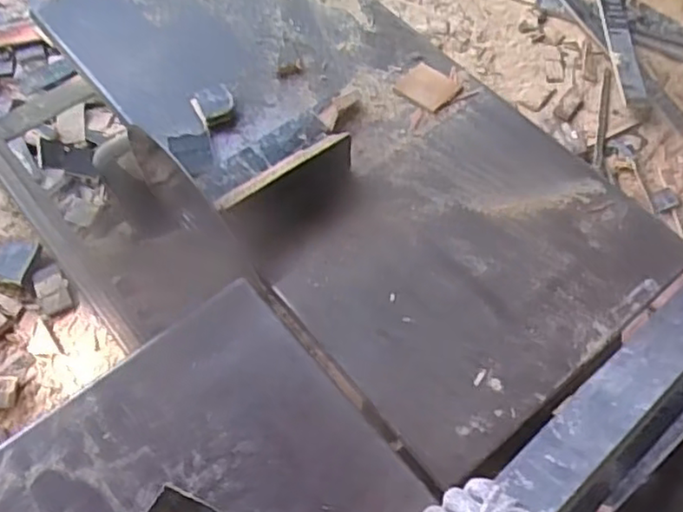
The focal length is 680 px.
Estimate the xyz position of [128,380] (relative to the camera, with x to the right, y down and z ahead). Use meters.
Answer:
(-0.217, 0.127, 0.686)

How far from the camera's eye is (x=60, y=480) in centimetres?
63.7

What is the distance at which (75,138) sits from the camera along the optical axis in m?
1.465

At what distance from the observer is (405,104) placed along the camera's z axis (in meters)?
0.839

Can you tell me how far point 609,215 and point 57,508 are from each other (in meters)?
0.645

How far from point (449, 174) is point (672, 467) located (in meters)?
0.376

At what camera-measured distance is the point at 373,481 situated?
0.631m

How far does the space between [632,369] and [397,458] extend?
0.232 meters

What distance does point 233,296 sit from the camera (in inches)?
28.07

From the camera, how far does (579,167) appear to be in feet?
2.592

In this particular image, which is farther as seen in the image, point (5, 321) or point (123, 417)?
point (5, 321)

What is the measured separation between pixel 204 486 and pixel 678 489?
1.413 ft

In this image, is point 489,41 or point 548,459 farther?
point 489,41

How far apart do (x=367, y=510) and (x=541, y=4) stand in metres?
1.652

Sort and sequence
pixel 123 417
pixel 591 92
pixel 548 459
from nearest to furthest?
1. pixel 548 459
2. pixel 123 417
3. pixel 591 92

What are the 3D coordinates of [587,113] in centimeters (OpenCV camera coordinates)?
(63.9, -37.0, 176.1)

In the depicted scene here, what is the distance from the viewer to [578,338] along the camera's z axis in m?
0.700

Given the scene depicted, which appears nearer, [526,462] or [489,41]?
[526,462]

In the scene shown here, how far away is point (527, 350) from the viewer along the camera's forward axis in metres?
0.692

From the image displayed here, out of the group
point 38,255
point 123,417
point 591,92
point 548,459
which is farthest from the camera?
point 591,92

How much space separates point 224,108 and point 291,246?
0.650 ft

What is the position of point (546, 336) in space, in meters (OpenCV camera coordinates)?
(0.211, 0.083, 0.700)

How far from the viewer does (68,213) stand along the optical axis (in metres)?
1.385
